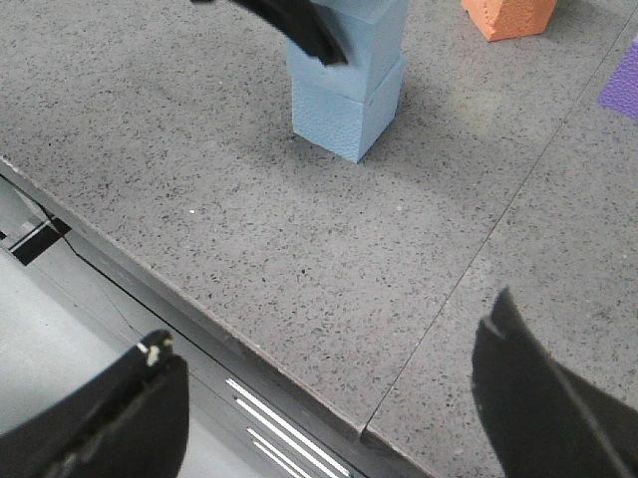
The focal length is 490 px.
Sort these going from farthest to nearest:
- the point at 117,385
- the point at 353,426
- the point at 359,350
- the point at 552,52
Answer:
the point at 552,52 → the point at 359,350 → the point at 353,426 → the point at 117,385

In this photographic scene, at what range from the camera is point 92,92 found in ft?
1.351

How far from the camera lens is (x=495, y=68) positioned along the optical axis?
0.444 metres

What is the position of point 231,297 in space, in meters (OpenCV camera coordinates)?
(-0.053, 0.044, 0.311)

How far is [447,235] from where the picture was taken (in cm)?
34.2

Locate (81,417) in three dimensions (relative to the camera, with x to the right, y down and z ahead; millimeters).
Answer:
(-37, 30, 78)

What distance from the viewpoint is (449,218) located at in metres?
0.350

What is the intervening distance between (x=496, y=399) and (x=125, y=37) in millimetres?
462

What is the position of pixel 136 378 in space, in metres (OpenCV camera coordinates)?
(-0.033, 0.028, 0.090)

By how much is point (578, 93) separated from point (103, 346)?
107.3 cm

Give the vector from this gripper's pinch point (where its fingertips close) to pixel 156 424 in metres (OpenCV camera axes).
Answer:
(-0.035, 0.007, -0.018)

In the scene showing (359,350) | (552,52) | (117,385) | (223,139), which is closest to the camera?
(117,385)

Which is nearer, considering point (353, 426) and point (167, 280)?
point (353, 426)

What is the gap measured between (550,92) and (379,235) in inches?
8.62

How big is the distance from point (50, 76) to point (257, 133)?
0.622 ft

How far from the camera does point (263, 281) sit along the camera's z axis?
318 mm

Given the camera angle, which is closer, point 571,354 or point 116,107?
point 571,354

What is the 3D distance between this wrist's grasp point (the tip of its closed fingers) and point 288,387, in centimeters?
19.3

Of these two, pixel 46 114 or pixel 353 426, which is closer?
pixel 353 426

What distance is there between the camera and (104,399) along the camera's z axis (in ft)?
0.271

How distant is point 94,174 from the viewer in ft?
1.191

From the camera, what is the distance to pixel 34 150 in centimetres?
37.4

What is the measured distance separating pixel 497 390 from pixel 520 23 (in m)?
0.447

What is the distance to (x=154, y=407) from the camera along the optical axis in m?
0.097

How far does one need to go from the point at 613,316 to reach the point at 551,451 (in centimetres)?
27.6

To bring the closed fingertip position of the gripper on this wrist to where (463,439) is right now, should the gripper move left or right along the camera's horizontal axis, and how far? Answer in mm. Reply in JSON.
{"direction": "right", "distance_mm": 77}

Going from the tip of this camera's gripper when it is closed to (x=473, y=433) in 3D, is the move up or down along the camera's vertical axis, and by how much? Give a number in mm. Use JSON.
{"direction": "down", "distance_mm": 81}
